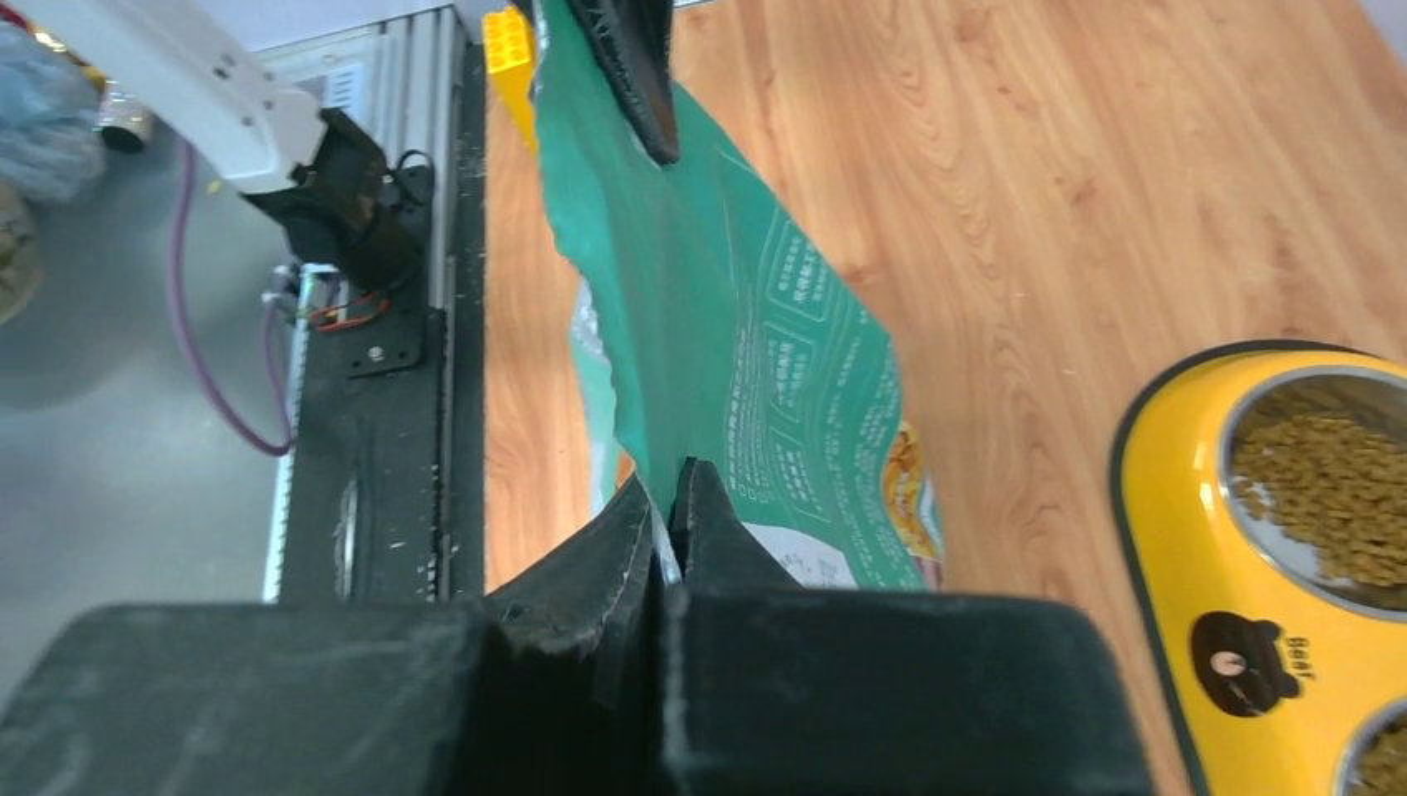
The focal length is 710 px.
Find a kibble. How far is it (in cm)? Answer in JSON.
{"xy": [1316, 465], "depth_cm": 40.5}
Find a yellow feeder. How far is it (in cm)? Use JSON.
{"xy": [1276, 637], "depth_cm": 35.4}
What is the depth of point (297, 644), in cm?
3.3
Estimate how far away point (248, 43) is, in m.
0.726
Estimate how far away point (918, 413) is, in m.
0.477
